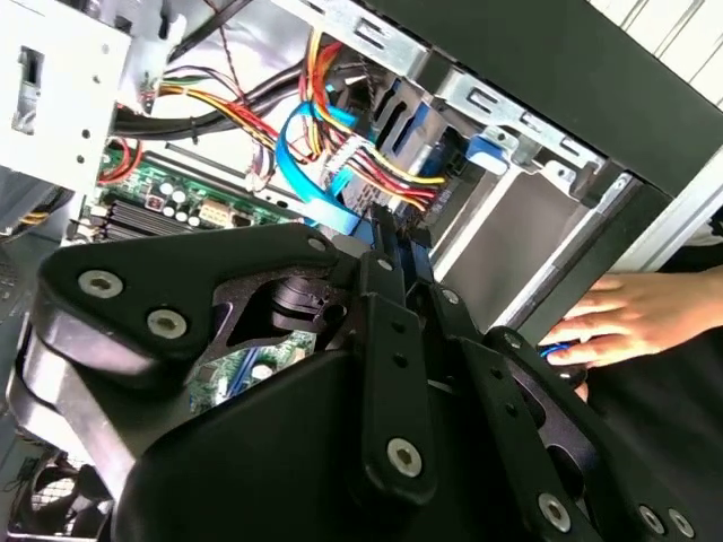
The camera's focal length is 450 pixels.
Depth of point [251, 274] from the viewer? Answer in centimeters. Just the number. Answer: 9.2
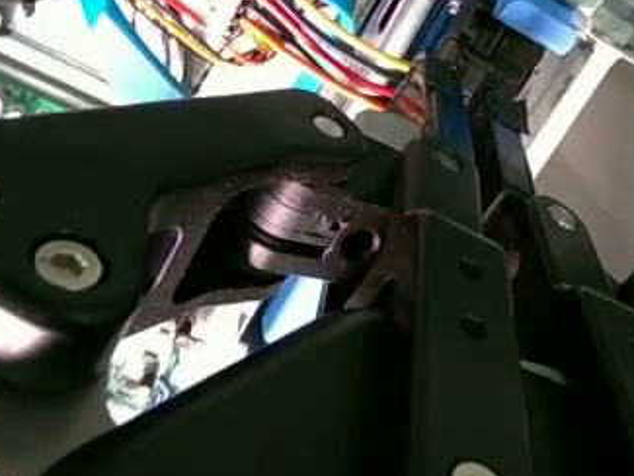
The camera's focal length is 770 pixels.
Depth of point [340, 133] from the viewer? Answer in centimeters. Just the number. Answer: 11.2
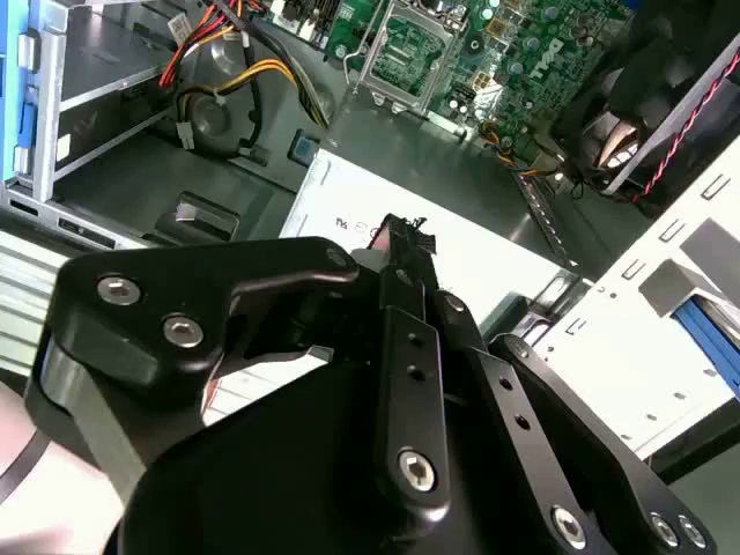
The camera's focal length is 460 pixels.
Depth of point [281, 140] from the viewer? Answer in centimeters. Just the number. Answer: 34.8
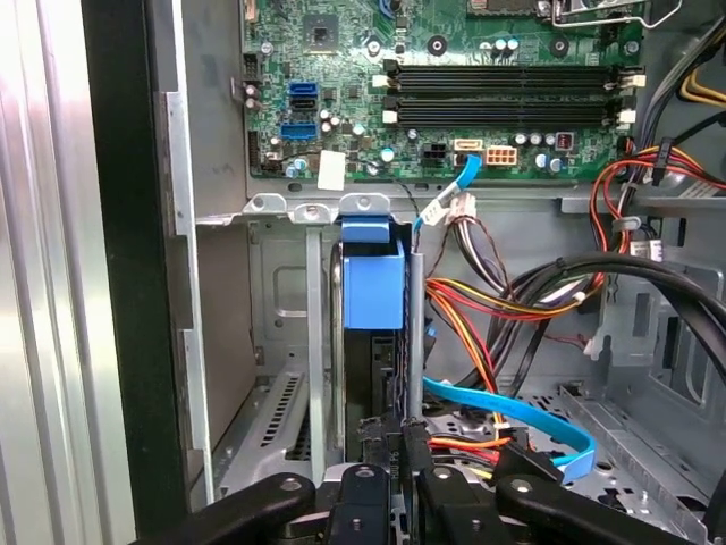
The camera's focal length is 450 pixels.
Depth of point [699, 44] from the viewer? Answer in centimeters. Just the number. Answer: 26.6
